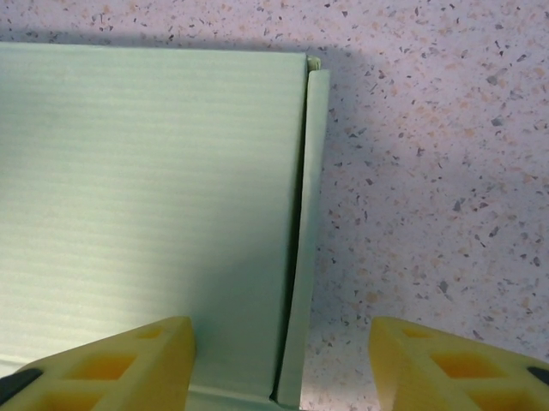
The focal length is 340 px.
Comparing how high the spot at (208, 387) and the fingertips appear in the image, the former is lower.
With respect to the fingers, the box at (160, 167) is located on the left.
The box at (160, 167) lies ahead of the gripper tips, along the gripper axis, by 1.2 in.
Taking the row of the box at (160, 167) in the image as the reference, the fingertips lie below it.
